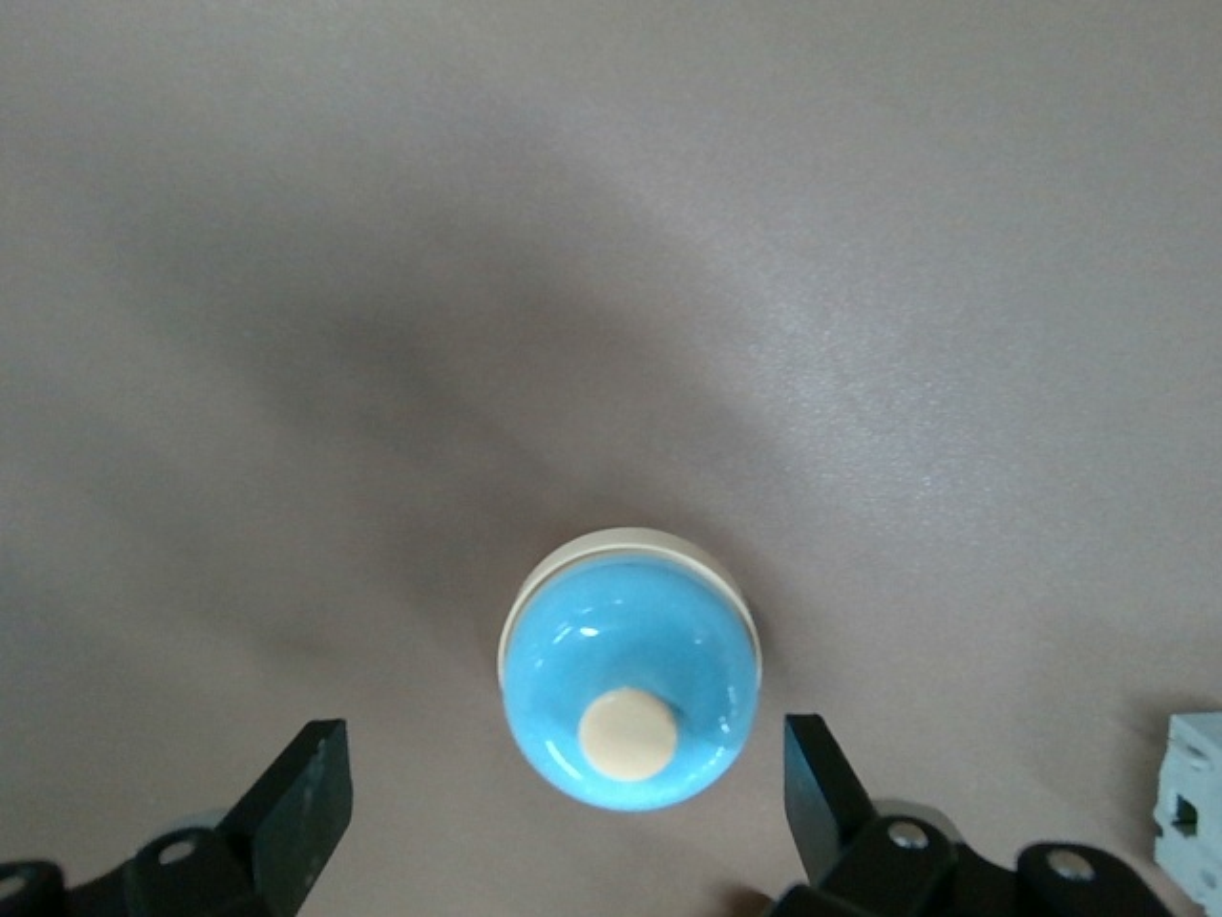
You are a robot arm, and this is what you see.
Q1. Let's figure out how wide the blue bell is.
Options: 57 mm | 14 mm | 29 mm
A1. 57 mm

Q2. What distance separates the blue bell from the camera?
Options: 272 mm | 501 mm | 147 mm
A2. 147 mm

